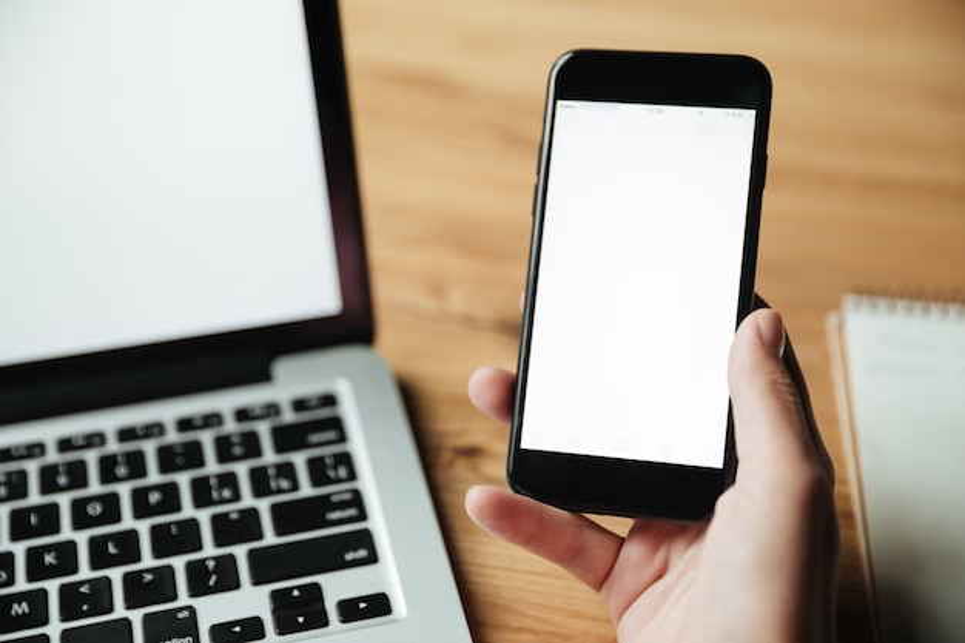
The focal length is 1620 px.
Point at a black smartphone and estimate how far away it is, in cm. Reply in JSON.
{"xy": [637, 282], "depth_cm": 49.1}
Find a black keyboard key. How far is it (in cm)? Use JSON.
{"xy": [312, 557], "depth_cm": 48.0}
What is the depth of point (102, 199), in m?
0.505
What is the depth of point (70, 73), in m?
0.486
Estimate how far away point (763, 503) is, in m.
0.437
